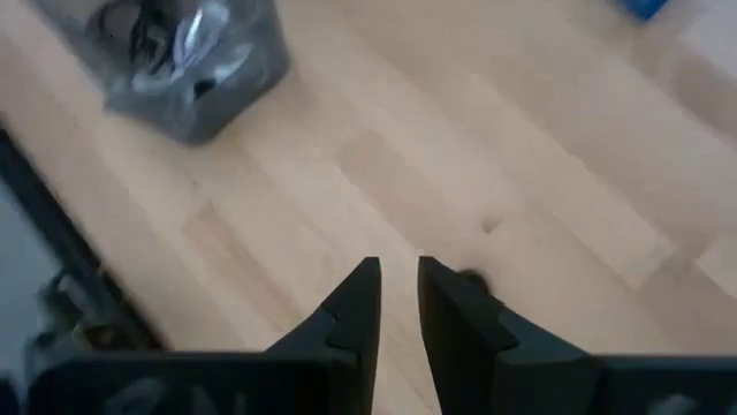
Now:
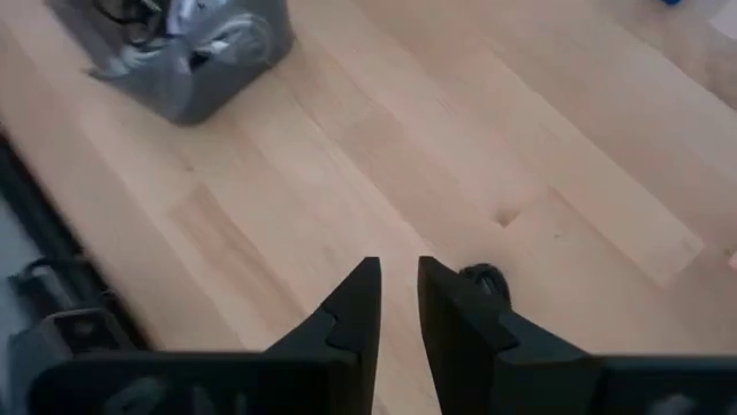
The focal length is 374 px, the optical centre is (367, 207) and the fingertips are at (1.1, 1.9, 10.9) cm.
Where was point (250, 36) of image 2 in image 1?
[250, 63]
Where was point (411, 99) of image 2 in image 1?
[401, 116]
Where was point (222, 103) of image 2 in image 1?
[225, 124]
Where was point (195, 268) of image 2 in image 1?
[203, 278]
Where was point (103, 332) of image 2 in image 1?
[123, 340]
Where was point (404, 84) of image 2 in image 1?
[394, 102]
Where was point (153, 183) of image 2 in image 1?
[164, 200]
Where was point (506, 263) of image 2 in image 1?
[491, 268]
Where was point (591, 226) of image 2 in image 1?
[570, 233]
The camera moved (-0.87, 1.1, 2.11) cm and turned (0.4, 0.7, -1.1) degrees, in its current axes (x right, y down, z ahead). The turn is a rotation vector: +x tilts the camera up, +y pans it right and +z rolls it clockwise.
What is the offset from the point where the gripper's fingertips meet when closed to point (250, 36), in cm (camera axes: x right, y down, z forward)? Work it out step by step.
In image 1: (250, 63)
Lens distortion: small
With the camera's turn undone = (250, 63) rotated by (-0.4, -0.7, 1.1) degrees = (248, 63)
Parallax in y = 63 - 36 = 27 px
Pixels from centre = 63 - 207 = -144 px
Depth = (focal length · move down - pixels from centre · move ahead) / parallax = (374 · 1.1 - (-144) · 2.11) / 27 = (411.4 - (-303.84)) / 27 = 715.24 / 27 = 26.5 cm
Right of the camera = (x - centre x) · depth / focal length = (250 - 367) · 26.5 / 374 = -8.3 cm
Down from the camera = (y - centre y) · depth / focal length = (36 - 207) · 26.5 / 374 = -12.1 cm
Offset = (right, down, depth) - fingertips = (-8.3, -12.1, 26.5) - (1.1, 1.9, 10.9) = (-9.4, -14.0, 15.6) cm
If I closed now, would that point be between the fingertips? no
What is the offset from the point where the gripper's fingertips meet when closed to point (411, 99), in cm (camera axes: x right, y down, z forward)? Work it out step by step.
In image 1: (401, 116)
Lens distortion: small
With the camera's turn undone = (401, 116) rotated by (-0.4, -0.7, 1.1) degrees = (398, 119)
Parallax in y = 119 - 99 = 20 px
Pixels from centre = 119 - 207 = -88 px
Depth = (focal length · move down - pixels from centre · move ahead) / parallax = (374 · 1.1 - (-88) · 2.11) / 20 = (411.4 - (-185.68)) / 20 = 597.08 / 20 = 29.9 cm
Right of the camera = (x - centre x) · depth / focal length = (411 - 367) · 29.9 / 374 = 3.5 cm
Down from the camera = (y - centre y) · depth / focal length = (99 - 207) · 29.9 / 374 = -8.6 cm
Offset = (right, down, depth) - fingertips = (3.5, -8.6, 29.9) - (1.1, 1.9, 10.9) = (2.4, -10.5, 19.0) cm
If I closed now, would that point be between the fingertips? no
